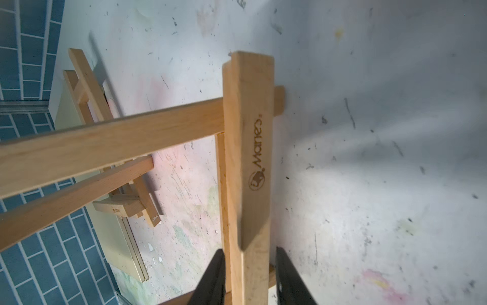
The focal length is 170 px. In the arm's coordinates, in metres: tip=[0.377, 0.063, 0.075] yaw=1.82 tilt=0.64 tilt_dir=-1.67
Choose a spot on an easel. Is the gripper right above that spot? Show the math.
Easel: at (48, 158)
Going straight down, the gripper lands at: (289, 206)
Offset right in the image ≈ -0.063 m
Offset up in the image ≈ 0.055 m
Image right, in the arm's axes = (cos(yaw), sin(yaw)) = (cos(1.82), sin(1.82)) = (-0.247, 0.969)
Image up, in the arm's axes = (-sin(yaw), cos(yaw)) = (-0.969, -0.247)
Move = offset right × image right + offset up × image up = -0.063 × (-0.247, 0.969) + 0.055 × (-0.969, -0.247) = (-0.038, -0.075) m
Goal = tip + move = (0.377, 0.063) + (-0.038, -0.075) = (0.339, -0.012) m
Distance to move = √((-0.038)² + (-0.075)²) = 0.084 m
Lined up (within 0.02 m)? 0.084 ≥ 0.02, so no
